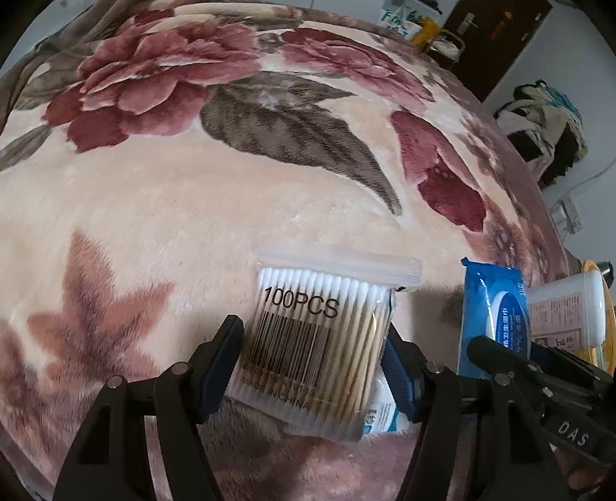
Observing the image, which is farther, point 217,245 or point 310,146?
point 310,146

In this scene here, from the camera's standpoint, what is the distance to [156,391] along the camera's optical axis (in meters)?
0.06

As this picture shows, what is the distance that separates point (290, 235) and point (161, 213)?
116mm

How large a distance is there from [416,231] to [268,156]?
18.2 cm

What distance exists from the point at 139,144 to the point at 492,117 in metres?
1.09

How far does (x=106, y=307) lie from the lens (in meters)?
0.15

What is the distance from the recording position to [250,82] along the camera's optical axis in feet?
1.03

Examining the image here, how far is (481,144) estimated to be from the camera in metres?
0.42

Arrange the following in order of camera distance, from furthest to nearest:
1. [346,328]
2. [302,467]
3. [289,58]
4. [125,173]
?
[289,58] > [125,173] > [302,467] > [346,328]

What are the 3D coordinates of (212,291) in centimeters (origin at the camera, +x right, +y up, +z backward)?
(-7.3, -3.0, -17.4)

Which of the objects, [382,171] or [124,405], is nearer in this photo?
[124,405]

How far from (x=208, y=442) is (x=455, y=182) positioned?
42.9 cm

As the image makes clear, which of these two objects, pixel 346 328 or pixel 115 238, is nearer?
pixel 346 328

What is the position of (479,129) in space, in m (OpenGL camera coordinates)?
(0.442, 0.318, -0.463)

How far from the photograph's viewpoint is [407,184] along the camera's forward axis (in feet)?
0.94

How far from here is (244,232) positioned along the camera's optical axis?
19.3 centimetres

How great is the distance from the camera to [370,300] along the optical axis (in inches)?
3.82

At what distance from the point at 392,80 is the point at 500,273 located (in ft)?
1.76

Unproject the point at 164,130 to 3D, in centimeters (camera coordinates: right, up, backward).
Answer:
(-19.3, 16.2, -25.9)

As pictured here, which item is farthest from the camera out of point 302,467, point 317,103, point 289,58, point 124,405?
point 289,58

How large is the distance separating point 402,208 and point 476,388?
0.744ft

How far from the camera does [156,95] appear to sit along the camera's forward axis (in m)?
0.29

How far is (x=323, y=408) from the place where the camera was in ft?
0.29
